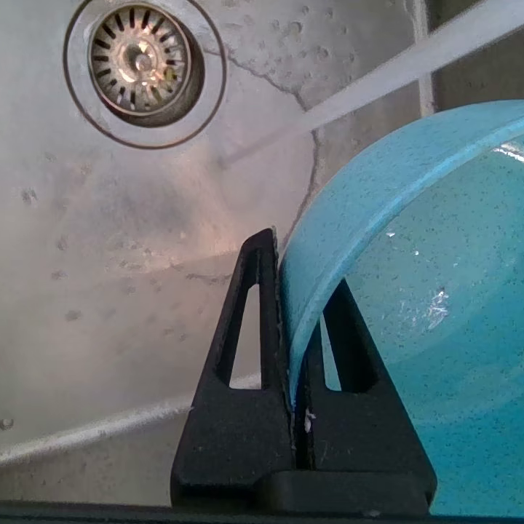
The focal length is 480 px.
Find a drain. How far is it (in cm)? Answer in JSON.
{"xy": [142, 62], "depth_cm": 36.2}
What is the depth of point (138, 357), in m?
0.397
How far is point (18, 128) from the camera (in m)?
0.343
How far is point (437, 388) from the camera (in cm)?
15.8
